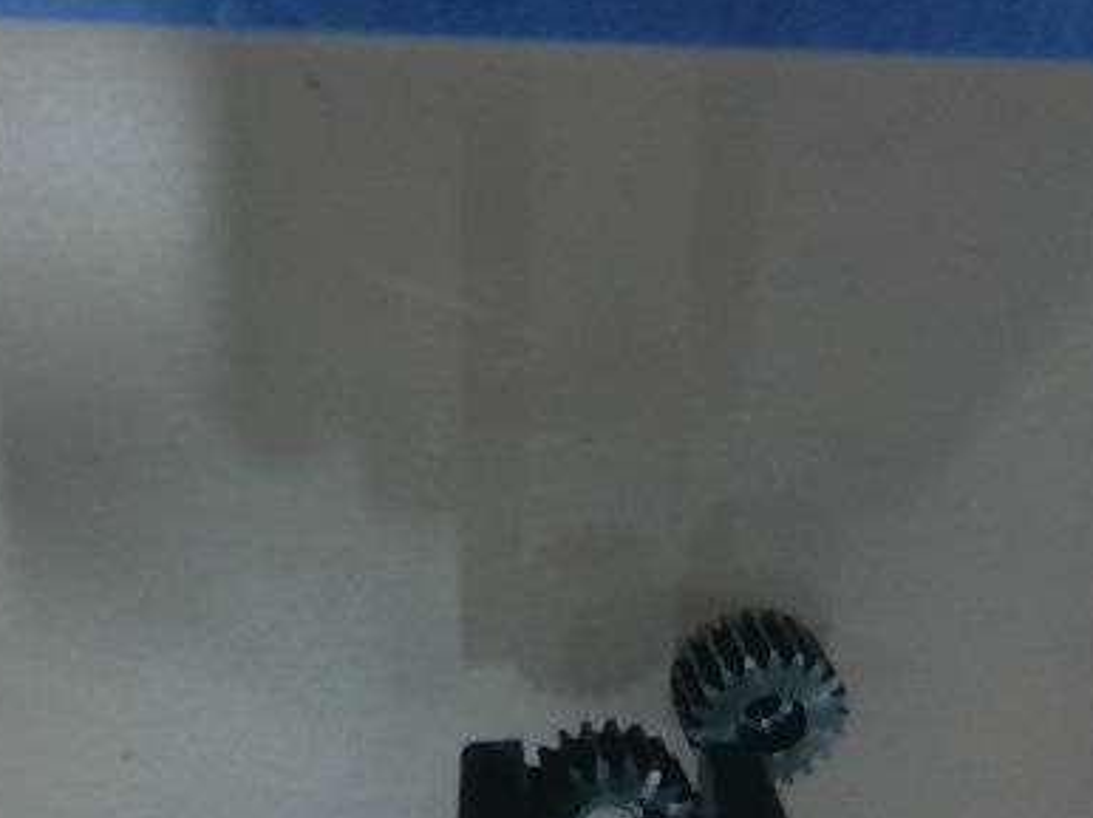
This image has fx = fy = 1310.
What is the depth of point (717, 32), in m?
0.15
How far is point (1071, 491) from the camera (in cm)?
17.8
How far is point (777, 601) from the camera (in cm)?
17.8
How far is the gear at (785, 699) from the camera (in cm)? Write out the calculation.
True span ≈ 2.3 cm
Endpoints: (682, 654), (843, 724)
Span in the image = sqrt((843 - 682)^2 + (724 - 654)^2) = 176 px
Depth = focal length * true span / span in the image = 1310 * 2.3 / 176 = 17.1 cm
